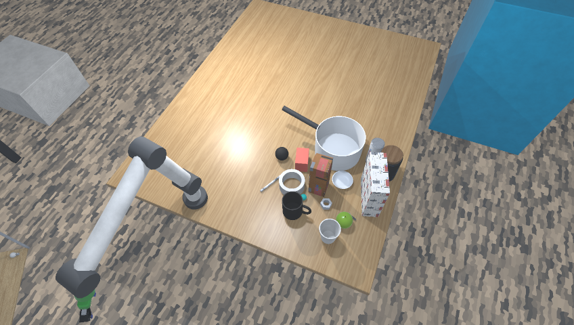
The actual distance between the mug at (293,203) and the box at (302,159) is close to 0.6 ft.
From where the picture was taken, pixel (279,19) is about 6.5 ft away.
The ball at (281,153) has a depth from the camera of 4.7 ft.
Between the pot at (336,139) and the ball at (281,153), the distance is 0.9 ft.
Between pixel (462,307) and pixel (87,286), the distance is 5.7 ft.
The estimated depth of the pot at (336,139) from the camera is 5.0 ft.
